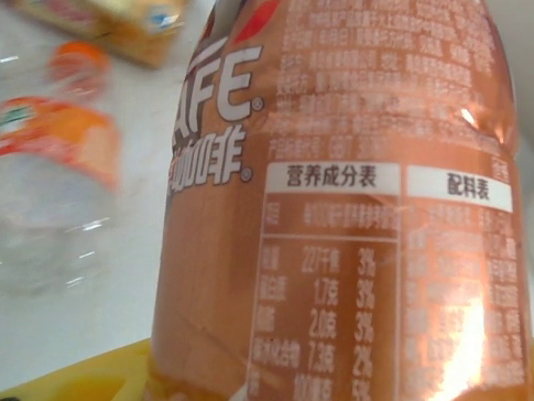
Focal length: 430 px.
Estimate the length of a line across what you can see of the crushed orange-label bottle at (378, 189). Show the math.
True span ≈ 5.4 cm
Opposite edges: (169, 189), (519, 189)
Apparent span = 519 - 169 = 350 px
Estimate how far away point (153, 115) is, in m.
0.300
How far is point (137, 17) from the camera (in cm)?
26.9
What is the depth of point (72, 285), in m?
0.218
